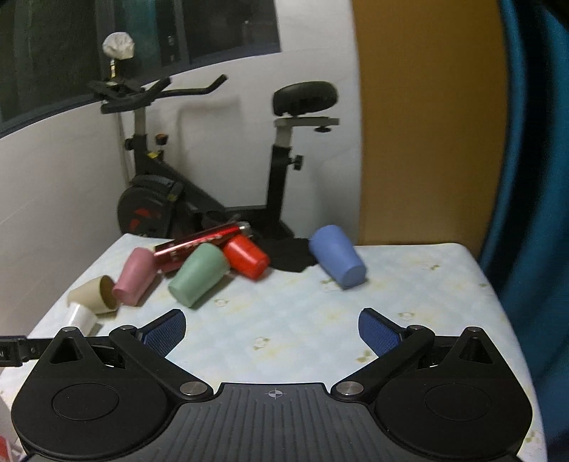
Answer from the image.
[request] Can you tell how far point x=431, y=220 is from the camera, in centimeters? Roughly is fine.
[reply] about 50 cm
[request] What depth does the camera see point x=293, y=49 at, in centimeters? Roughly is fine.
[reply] about 84 cm
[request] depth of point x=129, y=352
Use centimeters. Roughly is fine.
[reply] about 7 cm
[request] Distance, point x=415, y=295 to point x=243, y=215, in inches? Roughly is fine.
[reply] about 28 in
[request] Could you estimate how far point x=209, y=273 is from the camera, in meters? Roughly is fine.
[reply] about 0.44 m
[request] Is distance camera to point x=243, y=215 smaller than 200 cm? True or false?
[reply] true
